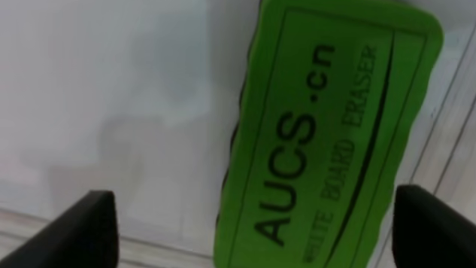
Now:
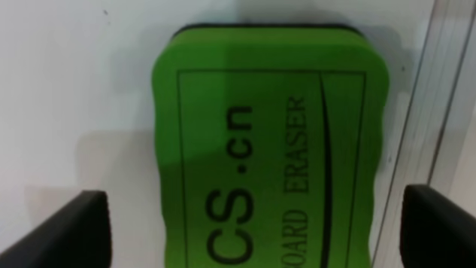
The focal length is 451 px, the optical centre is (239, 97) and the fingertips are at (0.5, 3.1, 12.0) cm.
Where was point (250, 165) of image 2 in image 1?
[321, 96]
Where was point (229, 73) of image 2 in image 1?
[325, 17]
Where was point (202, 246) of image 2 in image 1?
[265, 159]
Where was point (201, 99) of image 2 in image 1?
[297, 34]
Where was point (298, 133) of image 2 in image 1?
[365, 76]
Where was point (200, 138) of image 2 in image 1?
[287, 67]
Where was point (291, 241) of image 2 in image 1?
[336, 166]
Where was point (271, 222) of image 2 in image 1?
[325, 147]
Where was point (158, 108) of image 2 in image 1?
[261, 36]
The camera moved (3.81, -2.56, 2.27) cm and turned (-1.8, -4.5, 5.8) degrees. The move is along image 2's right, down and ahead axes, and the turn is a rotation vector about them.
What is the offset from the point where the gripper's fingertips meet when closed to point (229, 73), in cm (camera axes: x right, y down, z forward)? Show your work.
Match in image 1: (325, 17)
Lens distortion: small
With the camera's turn undone = (325, 17) rotated by (1.8, 4.5, -5.8) degrees = (353, -10)
Disparity in x = 353 - 229 = 124 px
Pixels from centre = 353 - 239 = 114 px
Depth = (focal length * move right - pixels from centre * move ahead) / disparity = (451 * 3.81 - 114 * 2.27) / 124 = (1718.31 - 258.78) / 124 = 1459.53 / 124 = 11.8 cm
Right of the camera = (x - centre x) * depth / focal length = (229 - 239) * 11.8 / 451 = -0.3 cm
Down from the camera = (y - centre y) * depth / focal length = (73 - 97) * 11.8 / 451 = -0.6 cm
From the fingertips = (right, down, depth) - fingertips = (-0.3, -0.6, 11.8) - (0.5, 3.1, 12.0) = (-0.8, -3.7, -0.2) cm
Would the fingertips close on that exact spot? no
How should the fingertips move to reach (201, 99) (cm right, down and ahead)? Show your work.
Match in image 1: (297, 34)
Lens distortion: small
With the camera's turn undone = (297, 34) rotated by (1.8, 4.5, -5.8) degrees = (326, 11)
Disparity in x = 326 - 201 = 125 px
Pixels from centre = 326 - 239 = 87 px
Depth = (focal length * move right - pixels from centre * move ahead) / disparity = (451 * 3.81 - 87 * 2.27) / 125 = (1718.31 - 197.49) / 125 = 1520.82 / 125 = 12.2 cm
Right of the camera = (x - centre x) * depth / focal length = (201 - 239) * 12.2 / 451 = -1.0 cm
Down from the camera = (y - centre y) * depth / focal length = (99 - 97) * 12.2 / 451 = 0.1 cm
From the fingertips = (right, down, depth) - fingertips = (-1.0, 0.1, 12.2) - (0.5, 3.1, 12.0) = (-1.5, -3.0, 0.2) cm
Would the fingertips close on that exact spot? no
